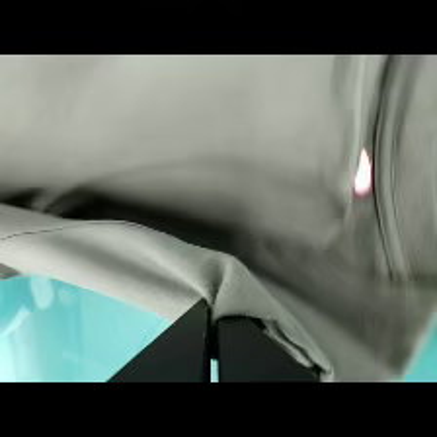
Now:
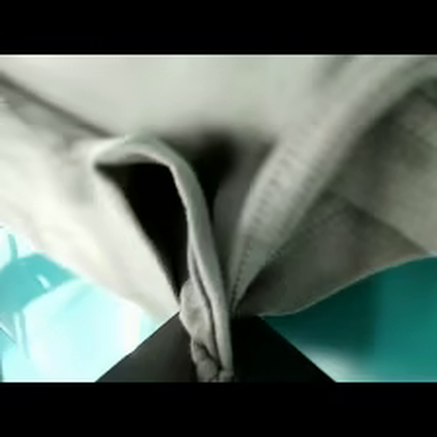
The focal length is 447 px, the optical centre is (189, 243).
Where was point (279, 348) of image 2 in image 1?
on the gripper
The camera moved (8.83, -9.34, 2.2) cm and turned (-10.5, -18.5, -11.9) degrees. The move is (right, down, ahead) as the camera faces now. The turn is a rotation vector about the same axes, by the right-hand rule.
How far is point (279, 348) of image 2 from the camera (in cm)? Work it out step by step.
In image 1: it moves with the camera, so can't triangulate
Estimated depth ≈ 12.3 cm
